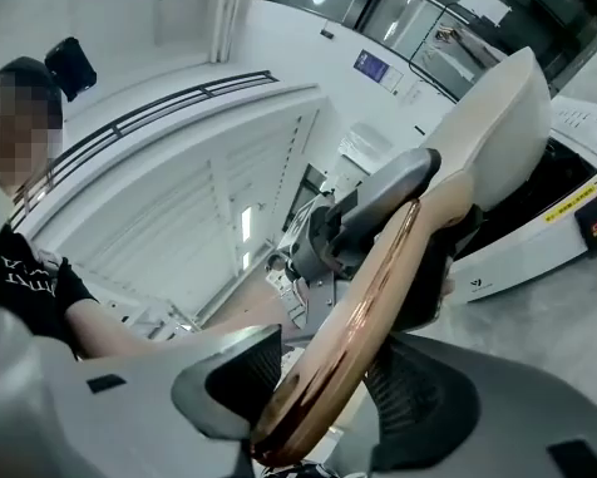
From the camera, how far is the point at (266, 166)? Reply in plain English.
The range from the camera to the point at (266, 166) is 3.28 metres.

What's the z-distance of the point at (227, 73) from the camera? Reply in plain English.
Relative to the camera, the point at (227, 73) sits at a depth of 2.62 metres.

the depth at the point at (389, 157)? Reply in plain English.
The distance between the lens and the point at (389, 157) is 2.25 metres.

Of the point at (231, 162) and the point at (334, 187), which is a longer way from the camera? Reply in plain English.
Depth comparison of the point at (231, 162) and the point at (334, 187): the farther is the point at (334, 187).

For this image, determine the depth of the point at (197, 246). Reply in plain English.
The point at (197, 246) appears at a camera distance of 3.20 metres.

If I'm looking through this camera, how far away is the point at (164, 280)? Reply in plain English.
The z-distance from the camera to the point at (164, 280) is 2.87 metres.

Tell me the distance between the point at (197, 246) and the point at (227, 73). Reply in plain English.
distance from the point at (197, 246) to the point at (227, 73) is roughly 3.04 metres

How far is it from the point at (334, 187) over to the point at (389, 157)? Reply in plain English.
The distance of the point at (334, 187) from the point at (389, 157) is about 1.05 metres.

